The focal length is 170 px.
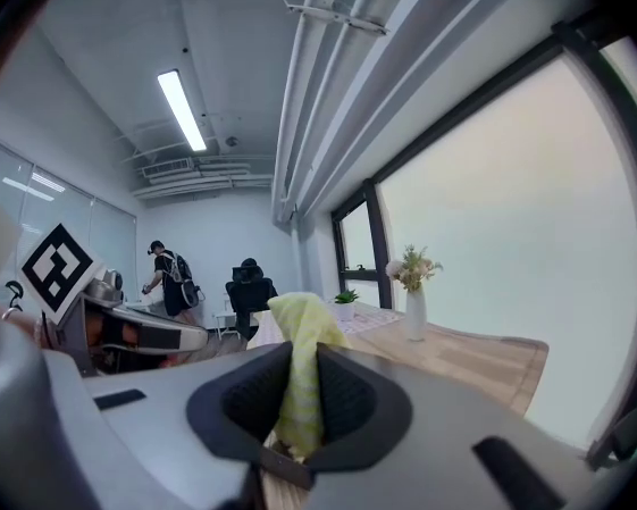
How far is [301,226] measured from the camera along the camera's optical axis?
3123 millimetres

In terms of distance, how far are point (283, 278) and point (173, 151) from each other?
125.84 inches

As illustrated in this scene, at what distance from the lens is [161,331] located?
0.354 ft

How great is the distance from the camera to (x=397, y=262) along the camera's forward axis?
579 millimetres

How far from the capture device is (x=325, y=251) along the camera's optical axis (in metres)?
2.464

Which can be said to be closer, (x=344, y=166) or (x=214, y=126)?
(x=344, y=166)

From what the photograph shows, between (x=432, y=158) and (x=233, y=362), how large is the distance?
4.489ft

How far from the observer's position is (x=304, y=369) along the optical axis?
0.092 m

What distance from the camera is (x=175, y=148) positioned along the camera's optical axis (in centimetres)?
218.4

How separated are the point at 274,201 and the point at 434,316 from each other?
7.540ft

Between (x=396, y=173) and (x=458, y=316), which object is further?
(x=396, y=173)

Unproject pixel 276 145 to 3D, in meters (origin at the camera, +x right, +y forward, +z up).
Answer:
(-0.754, 2.855, 2.046)

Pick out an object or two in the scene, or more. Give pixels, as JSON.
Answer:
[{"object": "long fluorescent strip light", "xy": [182, 109]}]

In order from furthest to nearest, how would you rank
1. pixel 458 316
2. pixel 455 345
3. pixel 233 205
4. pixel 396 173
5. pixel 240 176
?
pixel 233 205 > pixel 240 176 > pixel 396 173 > pixel 458 316 > pixel 455 345

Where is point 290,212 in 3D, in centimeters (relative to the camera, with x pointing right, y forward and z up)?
(-47.6, 285.1, 71.7)

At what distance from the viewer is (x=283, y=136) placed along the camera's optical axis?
1.113 metres

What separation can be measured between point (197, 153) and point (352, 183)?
9.723 feet

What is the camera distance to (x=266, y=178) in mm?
3007
